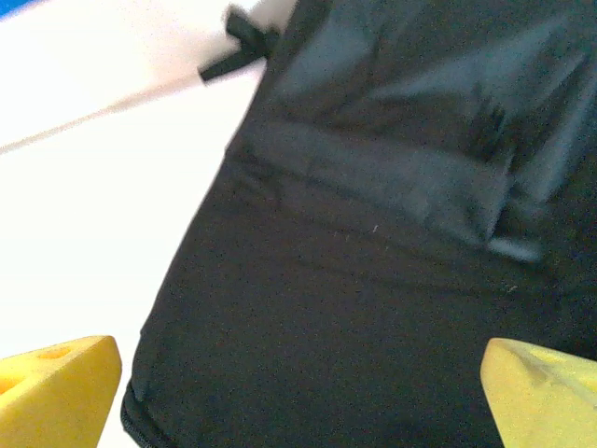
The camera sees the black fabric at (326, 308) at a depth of 23.5cm.
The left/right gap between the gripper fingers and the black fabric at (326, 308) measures 1.7cm right.
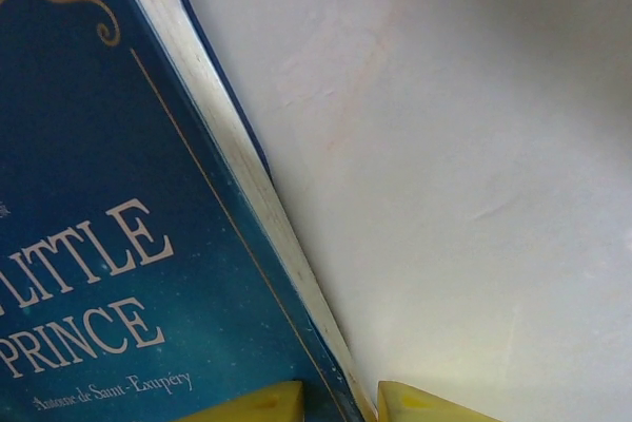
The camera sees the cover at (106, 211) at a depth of 8.4cm.
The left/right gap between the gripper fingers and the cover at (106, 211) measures 4.8cm left.
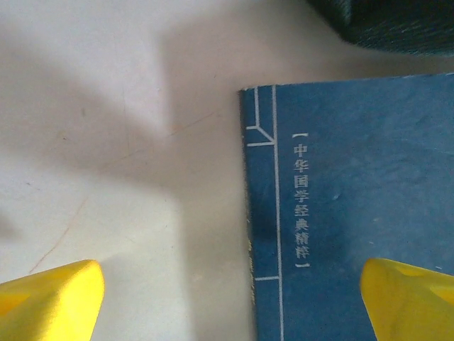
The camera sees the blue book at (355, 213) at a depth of 9.9cm.
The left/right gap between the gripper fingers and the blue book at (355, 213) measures 4.4cm right.
